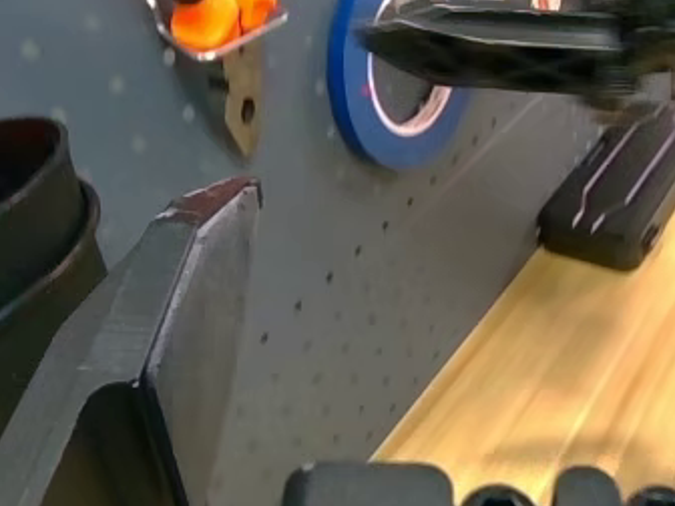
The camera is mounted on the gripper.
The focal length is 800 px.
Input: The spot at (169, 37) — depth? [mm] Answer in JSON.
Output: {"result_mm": 300}
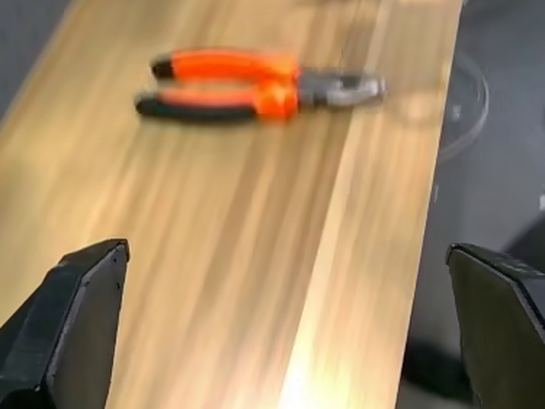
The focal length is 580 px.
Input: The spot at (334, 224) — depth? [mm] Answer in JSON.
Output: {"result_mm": 320}
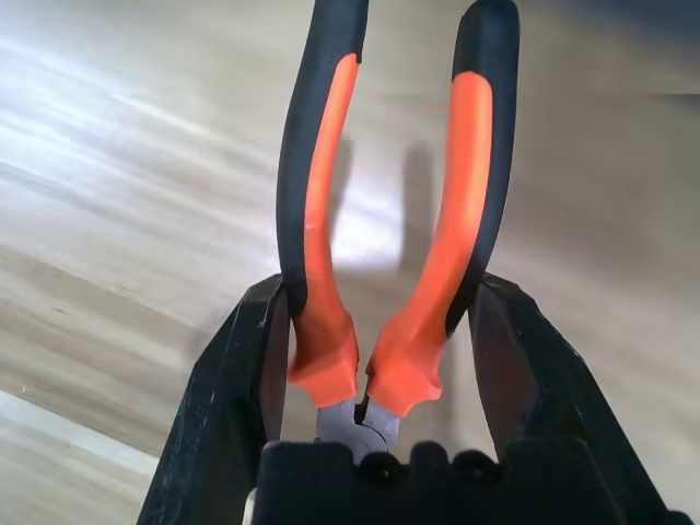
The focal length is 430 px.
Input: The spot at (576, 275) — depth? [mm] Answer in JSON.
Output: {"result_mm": 182}
